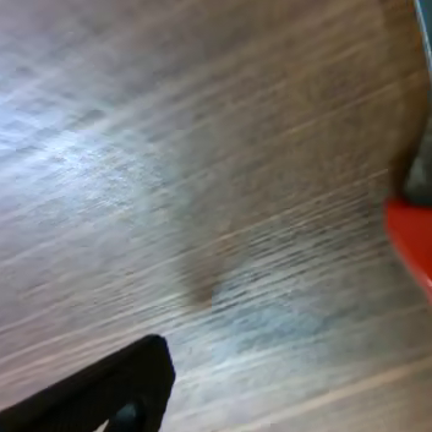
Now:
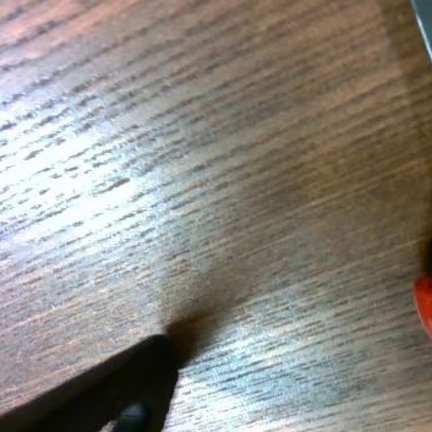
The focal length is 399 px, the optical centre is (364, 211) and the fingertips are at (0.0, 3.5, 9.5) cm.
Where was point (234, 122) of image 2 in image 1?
[205, 49]
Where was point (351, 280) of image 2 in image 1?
[330, 210]
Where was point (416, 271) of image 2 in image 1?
[388, 193]
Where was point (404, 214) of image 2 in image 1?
[378, 142]
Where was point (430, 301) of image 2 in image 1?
[399, 219]
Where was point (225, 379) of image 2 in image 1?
[214, 311]
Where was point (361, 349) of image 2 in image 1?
[342, 278]
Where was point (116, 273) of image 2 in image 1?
[98, 208]
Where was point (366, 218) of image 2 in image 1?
[341, 147]
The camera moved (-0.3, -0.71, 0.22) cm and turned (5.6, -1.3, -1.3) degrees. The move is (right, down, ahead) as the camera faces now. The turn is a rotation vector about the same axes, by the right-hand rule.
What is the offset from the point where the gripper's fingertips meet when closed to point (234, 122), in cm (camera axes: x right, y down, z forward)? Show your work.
Same point in image 1: (205, 49)
Lens distortion: small
Corrected for the turn = (205, 49) rotated by (-5.6, 1.3, 1.3) degrees = (224, 91)
Disparity in y = 91 - 122 = -31 px
Pixels from centre = 91 - 211 = -120 px
Depth = (focal length * move down - pixels from centre * move ahead) / disparity = (399 * (-0.71) - (-120) * 0.22) / (-31) = (-283.29 - (-26.4)) / (-31) = -256.89 / (-31) = 8.3 cm
Right of the camera = (x - centre x) * depth / focal length = (234 - 364) * 8.3 / 399 = -2.7 cm
Down from the camera = (y - centre y) * depth / focal length = (122 - 211) * 8.3 / 399 = -1.9 cm
Offset = (right, down, depth) - fingertips = (-2.7, -1.9, 8.3) - (0.0, 3.5, 9.5) = (-2.7, -5.4, -1.2) cm
Would the fingertips close on that exact spot? no
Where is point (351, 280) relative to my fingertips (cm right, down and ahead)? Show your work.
Same point in image 1: (330, 210)
Lens distortion: small
Corrected for the turn = (330, 210) rotated by (-5.6, 1.3, 1.3) degrees = (339, 248)
Disparity in y = 248 - 280 = -32 px
Pixels from centre = 248 - 211 = 37 px
Depth = (focal length * move down - pixels from centre * move ahead) / disparity = (399 * (-0.71) - 37 * 0.22) / (-32) = (-283.29 - 8.14) / (-32) = -291.43 / (-32) = 9.1 cm
Right of the camera = (x - centre x) * depth / focal length = (351 - 364) * 9.1 / 399 = -0.3 cm
Down from the camera = (y - centre y) * depth / focal length = (280 - 211) * 9.1 / 399 = 1.6 cm
Offset = (right, down, depth) - fingertips = (-0.3, 1.6, 9.1) - (0.0, 3.5, 9.5) = (-0.3, -1.9, -0.4) cm
Would the fingertips close on that exact spot? no
